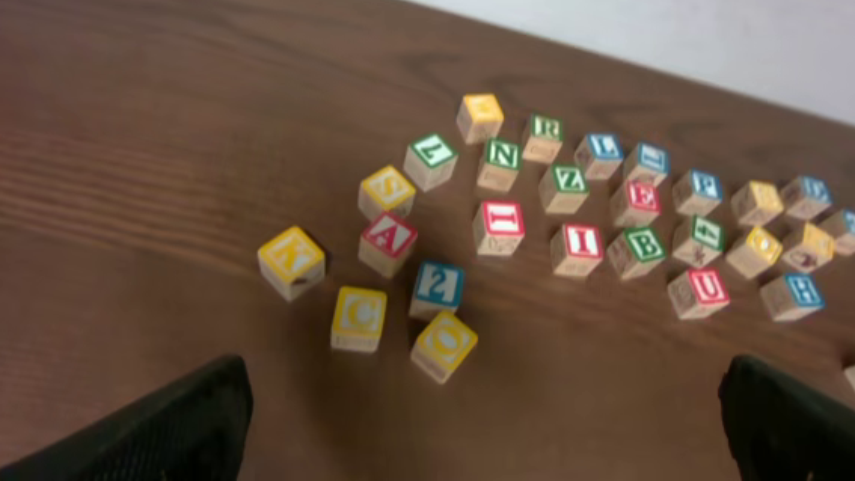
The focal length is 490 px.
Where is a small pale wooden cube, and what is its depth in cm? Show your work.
Location: (480, 119)
Edge pixels: (480, 94), (480, 142)
Span in the image = 142 - 94 = 48 px
Physical span ~ 4.3 cm
Distance from the camera = focal length * physical span / span in the image = 490 * 4.3 / 48 = 43.9 cm
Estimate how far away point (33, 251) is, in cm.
30.0
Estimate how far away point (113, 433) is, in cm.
6.6
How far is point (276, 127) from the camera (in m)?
0.399
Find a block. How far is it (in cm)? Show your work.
Location: (445, 343)
Edge pixels: (424, 369), (462, 322)
Span in the image = sqrt((462 - 424)**2 + (369 - 322)**2) = 60 px
Physical span ~ 3.8 cm
Distance from the camera = focal length * physical span / span in the image = 490 * 3.8 / 60 = 31.0 cm
